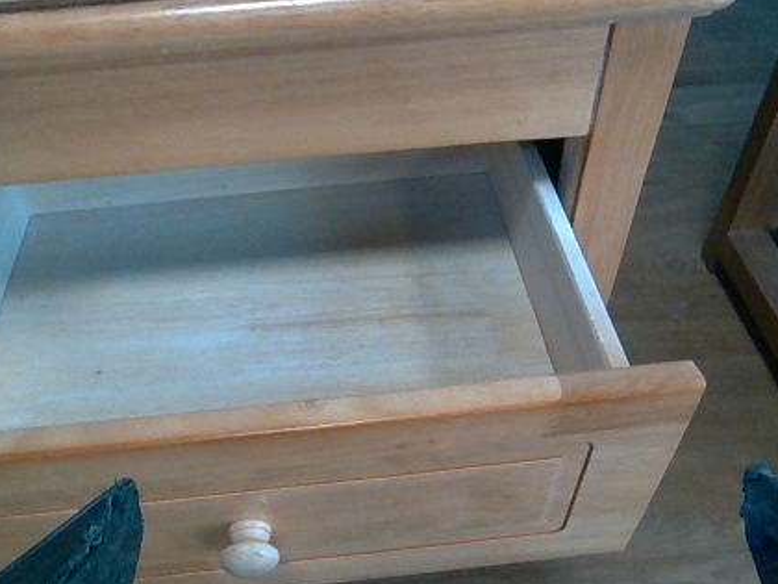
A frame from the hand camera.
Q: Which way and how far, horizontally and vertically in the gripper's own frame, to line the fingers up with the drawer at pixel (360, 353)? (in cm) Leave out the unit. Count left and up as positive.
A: [1.4, -16.3]
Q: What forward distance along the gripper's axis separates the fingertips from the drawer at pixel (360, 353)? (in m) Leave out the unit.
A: 0.303
